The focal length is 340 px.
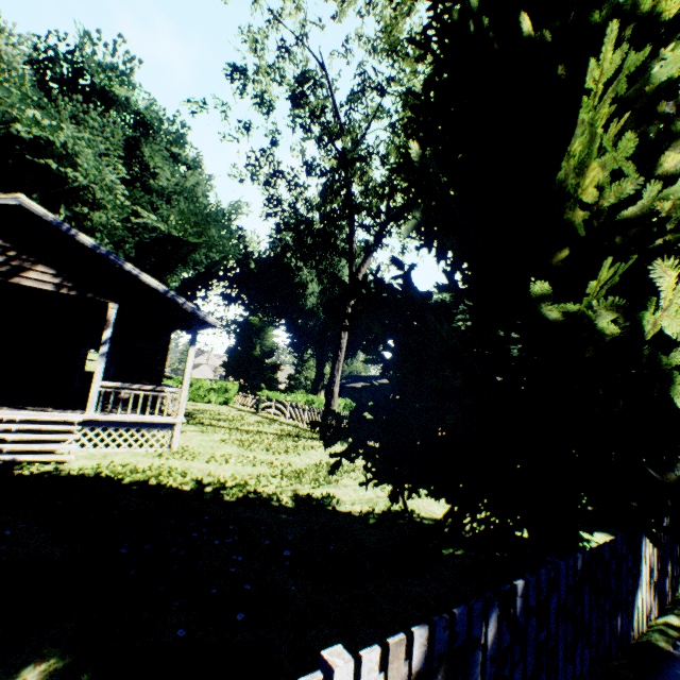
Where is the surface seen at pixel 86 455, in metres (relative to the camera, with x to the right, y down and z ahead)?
(-7.18, 3.27, 9.63)

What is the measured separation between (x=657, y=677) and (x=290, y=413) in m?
22.3

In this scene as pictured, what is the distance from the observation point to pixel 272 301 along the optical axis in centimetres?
4369

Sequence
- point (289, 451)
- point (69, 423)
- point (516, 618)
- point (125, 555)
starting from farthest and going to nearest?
1. point (289, 451)
2. point (69, 423)
3. point (125, 555)
4. point (516, 618)

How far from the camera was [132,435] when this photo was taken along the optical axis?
1327 cm

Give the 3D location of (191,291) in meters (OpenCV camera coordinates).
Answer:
(-20.71, -6.75, 47.50)

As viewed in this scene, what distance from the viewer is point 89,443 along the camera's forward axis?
1011cm

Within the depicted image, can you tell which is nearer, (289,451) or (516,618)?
(516,618)

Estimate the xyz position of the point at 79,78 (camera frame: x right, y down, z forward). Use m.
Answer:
(-20.44, -20.52, 26.64)

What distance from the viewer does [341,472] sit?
1084 centimetres

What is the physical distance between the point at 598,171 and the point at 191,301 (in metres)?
51.3

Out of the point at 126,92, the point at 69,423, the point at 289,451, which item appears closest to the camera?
the point at 69,423

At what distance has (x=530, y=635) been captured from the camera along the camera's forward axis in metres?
2.68

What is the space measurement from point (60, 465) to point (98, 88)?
30.3m

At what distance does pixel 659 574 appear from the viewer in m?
4.86

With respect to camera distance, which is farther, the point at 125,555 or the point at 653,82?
the point at 125,555

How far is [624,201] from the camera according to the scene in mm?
4043

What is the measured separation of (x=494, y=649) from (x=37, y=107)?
34316 millimetres

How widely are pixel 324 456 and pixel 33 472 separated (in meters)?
8.72

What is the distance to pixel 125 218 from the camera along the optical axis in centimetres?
2870

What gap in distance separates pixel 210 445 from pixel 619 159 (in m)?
13.7

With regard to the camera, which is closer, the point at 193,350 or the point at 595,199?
the point at 595,199

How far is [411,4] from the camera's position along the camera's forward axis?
39.2 feet
